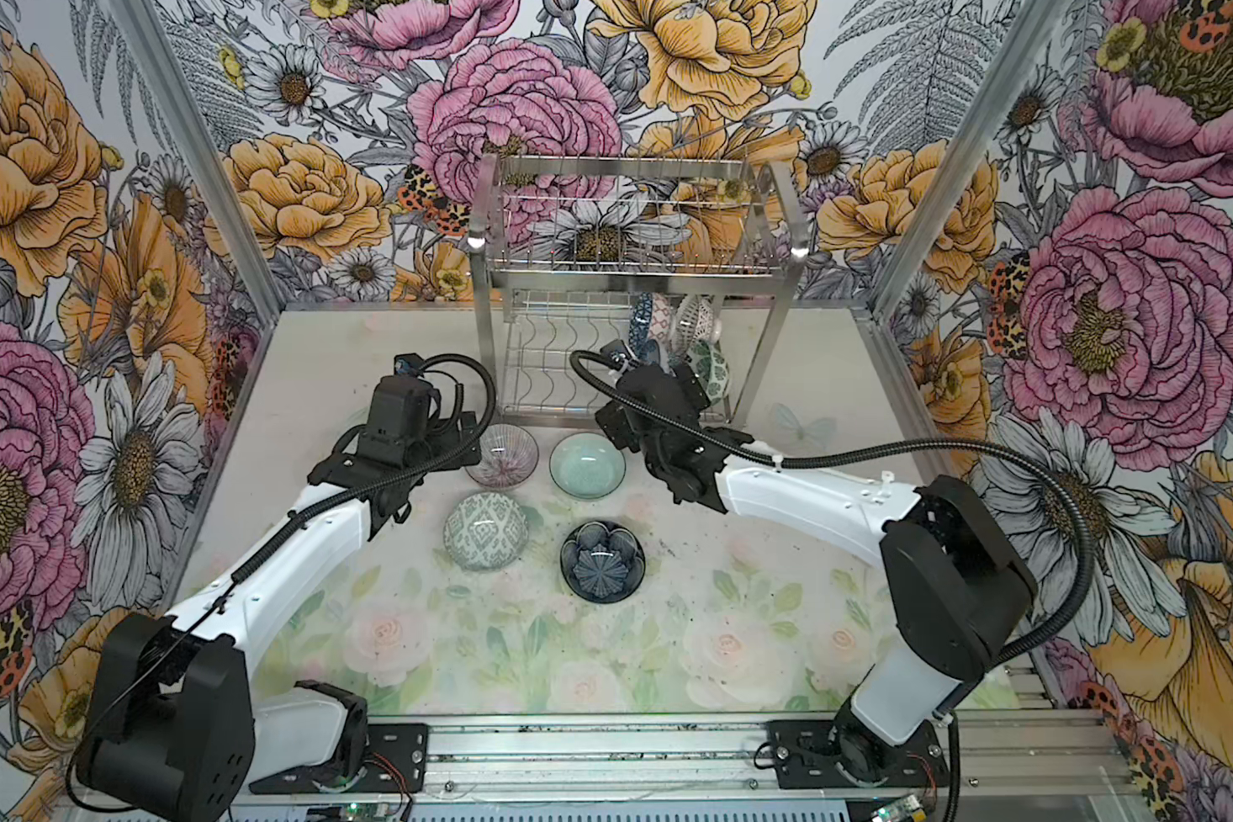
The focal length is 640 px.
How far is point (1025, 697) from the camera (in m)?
0.829
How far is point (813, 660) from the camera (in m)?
0.845
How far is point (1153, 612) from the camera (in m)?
0.728
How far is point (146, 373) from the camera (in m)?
0.881
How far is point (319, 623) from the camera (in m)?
0.855
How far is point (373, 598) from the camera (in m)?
0.876
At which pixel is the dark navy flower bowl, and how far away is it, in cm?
(602, 561), 89.6 cm
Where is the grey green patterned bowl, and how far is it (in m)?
(484, 530), 0.925 m
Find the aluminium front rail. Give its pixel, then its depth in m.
(1032, 757), 0.773 m
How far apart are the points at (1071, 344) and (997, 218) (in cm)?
23.7
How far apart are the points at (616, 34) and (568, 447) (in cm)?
59.8
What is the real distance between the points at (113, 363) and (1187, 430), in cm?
125.0
